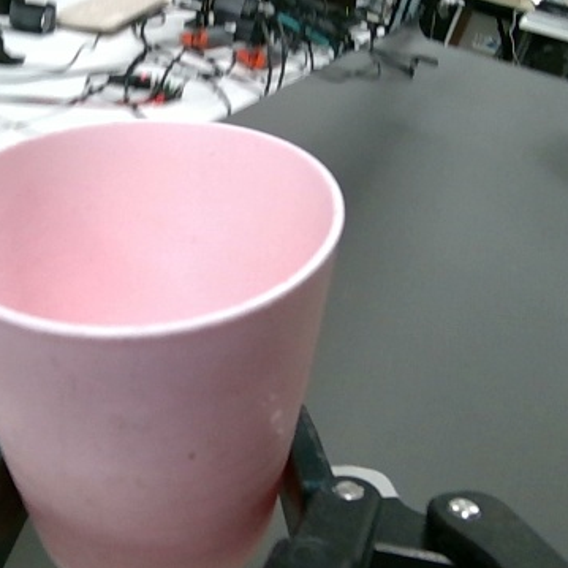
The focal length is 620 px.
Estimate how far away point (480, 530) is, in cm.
9.9
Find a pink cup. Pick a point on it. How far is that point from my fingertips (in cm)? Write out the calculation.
Where the fingertips would meet: at (159, 460), depth ≈ 16.4 cm
Pink cup: at (132, 272), depth ≈ 14.9 cm
Ahead = object depth − fingertip depth = 14.9 − 16.4 = -1.5 cm
Right of the fingertips ≈ -0.6 cm
Down from the fingertips ≈ -5.1 cm
Total distance = √(ahead² + right² + down²) = √((-1.5)² + (-0.6)² + (-5.1)²) = 5.3 cm
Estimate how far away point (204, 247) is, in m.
0.145
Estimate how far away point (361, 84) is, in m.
1.025
